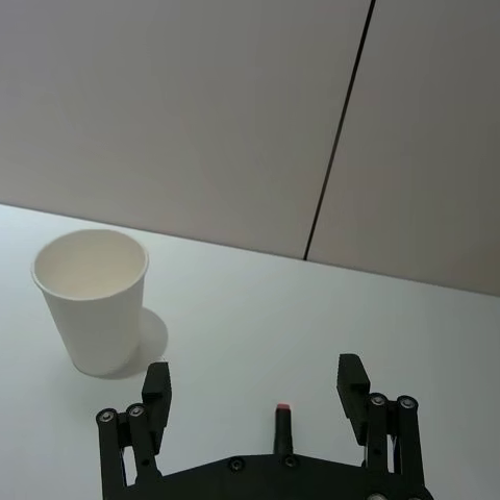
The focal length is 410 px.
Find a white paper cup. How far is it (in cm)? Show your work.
Pixel: (88, 273)
Endpoints: (74, 232), (132, 355)
Span in the image = sqrt((132 - 74)^2 + (355 - 232)^2) = 136 px
Actual span ≈ 12.6 cm
Distance from the camera = focal length * actual span / span in the image = 410 * 12.6 / 136 = 38.0 cm
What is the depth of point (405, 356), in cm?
44.5
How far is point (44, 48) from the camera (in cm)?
42.2
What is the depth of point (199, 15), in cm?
38.4
